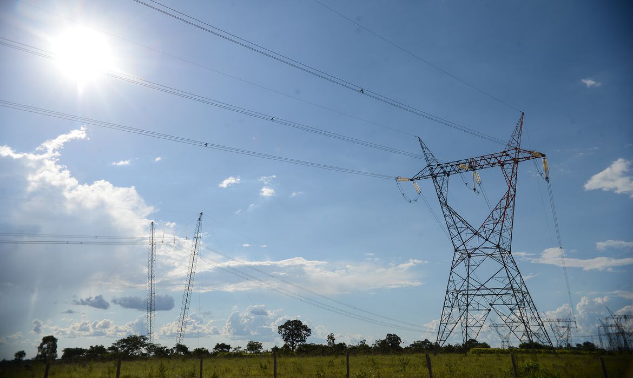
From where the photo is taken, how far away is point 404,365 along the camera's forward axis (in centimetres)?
3509

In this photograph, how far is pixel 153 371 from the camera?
32875 millimetres

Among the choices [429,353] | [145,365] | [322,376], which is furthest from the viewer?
[429,353]

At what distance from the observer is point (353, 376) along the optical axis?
28984 mm

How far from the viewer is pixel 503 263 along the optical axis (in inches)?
2148

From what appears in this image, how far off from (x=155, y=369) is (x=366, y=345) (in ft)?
162

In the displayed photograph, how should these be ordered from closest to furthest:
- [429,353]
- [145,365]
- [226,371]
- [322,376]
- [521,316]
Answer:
[322,376] < [226,371] < [145,365] < [521,316] < [429,353]

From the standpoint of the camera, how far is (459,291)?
56562mm

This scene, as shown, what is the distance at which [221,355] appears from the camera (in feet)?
215

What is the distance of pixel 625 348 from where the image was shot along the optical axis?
36.4 metres

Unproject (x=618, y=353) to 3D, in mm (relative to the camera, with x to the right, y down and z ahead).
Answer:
(30194, 16507, 39281)

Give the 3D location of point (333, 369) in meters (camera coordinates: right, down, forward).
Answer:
(1.50, 16.28, 35.41)

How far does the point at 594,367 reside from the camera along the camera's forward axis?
32906 mm

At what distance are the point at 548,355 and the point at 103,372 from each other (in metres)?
53.3

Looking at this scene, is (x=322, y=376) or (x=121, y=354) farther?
(x=121, y=354)

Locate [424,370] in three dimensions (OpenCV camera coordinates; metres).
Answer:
(9.03, 15.16, 32.75)

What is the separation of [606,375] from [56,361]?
170 feet

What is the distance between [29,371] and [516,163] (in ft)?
193

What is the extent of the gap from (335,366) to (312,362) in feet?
24.2

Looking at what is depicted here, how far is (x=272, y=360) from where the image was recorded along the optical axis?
46.4m

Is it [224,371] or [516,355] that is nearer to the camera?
[224,371]

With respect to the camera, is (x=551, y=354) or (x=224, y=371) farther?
(x=551, y=354)

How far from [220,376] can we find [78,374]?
476 inches
